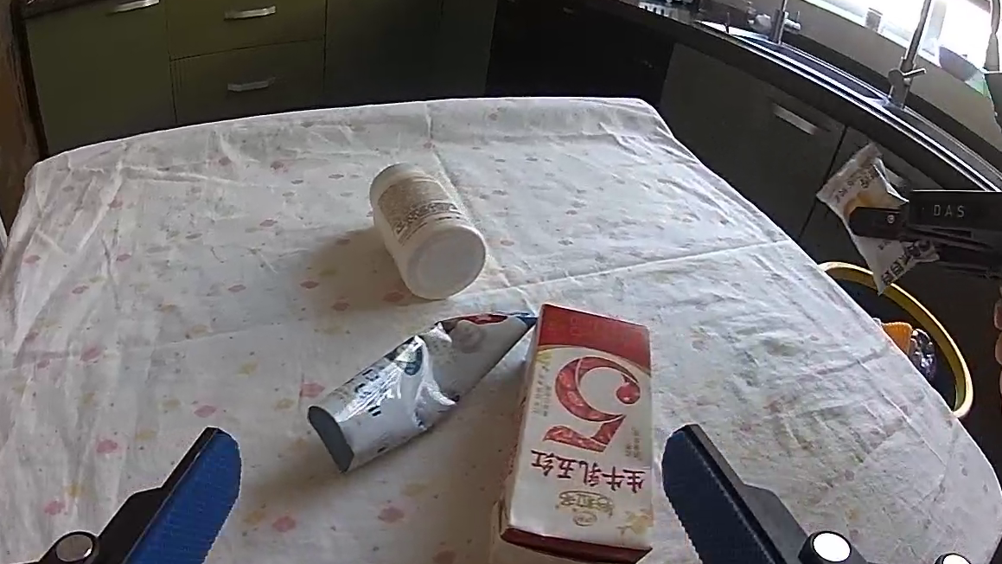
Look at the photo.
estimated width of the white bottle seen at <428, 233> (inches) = 1.7
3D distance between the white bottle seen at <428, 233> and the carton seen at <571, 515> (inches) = 6.0
